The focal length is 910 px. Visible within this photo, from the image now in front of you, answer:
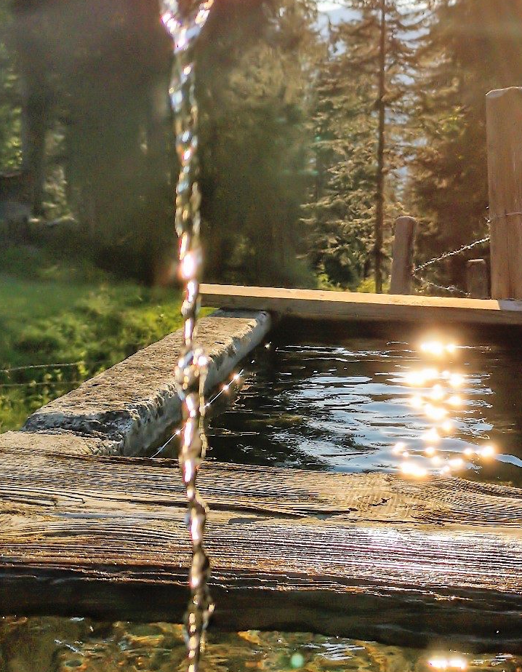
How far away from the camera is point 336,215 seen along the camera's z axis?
24.0m

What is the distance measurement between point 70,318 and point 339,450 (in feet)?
32.2

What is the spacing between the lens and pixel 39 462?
2.57 meters

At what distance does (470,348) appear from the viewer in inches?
195

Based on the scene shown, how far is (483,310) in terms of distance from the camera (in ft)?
16.4

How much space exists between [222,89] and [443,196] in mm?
4300

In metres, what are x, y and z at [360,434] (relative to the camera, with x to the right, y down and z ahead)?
(0.38, 0.37, 3.51)

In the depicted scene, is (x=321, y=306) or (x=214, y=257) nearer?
(x=321, y=306)

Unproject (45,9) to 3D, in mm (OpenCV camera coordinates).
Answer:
(-3309, -5021, 13960)

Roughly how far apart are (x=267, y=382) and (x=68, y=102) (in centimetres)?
1137

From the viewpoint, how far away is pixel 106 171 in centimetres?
1454

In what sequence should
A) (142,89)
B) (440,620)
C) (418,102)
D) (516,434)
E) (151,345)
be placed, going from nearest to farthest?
(440,620) → (516,434) → (151,345) → (142,89) → (418,102)

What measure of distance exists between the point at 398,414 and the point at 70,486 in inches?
67.1

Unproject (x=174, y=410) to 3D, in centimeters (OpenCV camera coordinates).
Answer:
(-31, 27, 347)

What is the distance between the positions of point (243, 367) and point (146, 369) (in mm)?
990

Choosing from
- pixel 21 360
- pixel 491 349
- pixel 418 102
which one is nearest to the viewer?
pixel 491 349

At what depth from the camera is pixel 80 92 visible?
47.2ft

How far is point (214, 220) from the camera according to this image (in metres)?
14.9

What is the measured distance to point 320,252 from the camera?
21847mm

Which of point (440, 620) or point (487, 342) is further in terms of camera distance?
point (487, 342)

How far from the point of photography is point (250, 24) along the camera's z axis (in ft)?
46.7

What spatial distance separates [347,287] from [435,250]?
24.6 feet

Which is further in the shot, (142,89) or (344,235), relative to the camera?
(344,235)
